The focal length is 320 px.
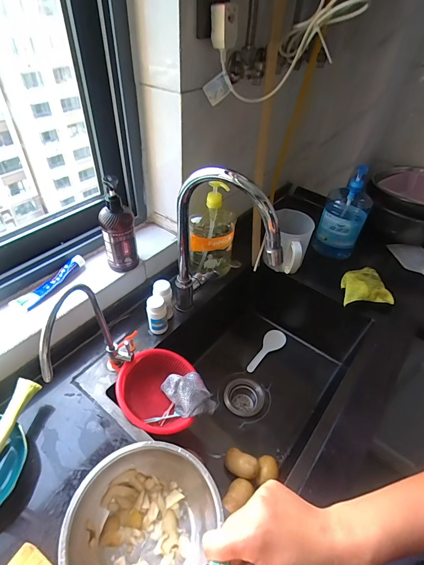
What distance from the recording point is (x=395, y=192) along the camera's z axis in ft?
3.44

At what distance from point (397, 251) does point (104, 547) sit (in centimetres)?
103.9

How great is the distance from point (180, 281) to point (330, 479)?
0.47m

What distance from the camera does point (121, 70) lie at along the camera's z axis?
2.063ft

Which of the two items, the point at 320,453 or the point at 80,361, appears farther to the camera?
the point at 80,361

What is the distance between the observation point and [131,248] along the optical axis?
2.315 feet

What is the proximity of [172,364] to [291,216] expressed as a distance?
52.5 cm

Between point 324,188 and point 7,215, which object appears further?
point 324,188

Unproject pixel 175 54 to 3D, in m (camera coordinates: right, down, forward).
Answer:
(-0.064, -0.403, 0.567)

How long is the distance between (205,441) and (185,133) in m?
1.11

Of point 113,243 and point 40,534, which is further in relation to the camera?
point 113,243

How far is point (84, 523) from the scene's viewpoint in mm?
449

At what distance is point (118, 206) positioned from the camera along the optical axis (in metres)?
0.66

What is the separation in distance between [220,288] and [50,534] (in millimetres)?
603

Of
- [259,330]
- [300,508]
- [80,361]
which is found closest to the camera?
[300,508]

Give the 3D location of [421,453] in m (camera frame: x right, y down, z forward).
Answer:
(0.585, 0.477, 0.897)

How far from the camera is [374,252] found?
3.398 feet

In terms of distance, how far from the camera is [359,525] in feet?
0.96

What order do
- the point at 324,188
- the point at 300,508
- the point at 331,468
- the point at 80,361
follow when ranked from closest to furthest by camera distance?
the point at 300,508 < the point at 331,468 < the point at 80,361 < the point at 324,188

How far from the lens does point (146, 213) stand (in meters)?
0.86

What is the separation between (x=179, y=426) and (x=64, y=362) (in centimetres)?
27.5

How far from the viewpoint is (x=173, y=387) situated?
2.136 feet

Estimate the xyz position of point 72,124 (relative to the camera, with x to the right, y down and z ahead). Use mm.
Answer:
(-301, -342, 696)
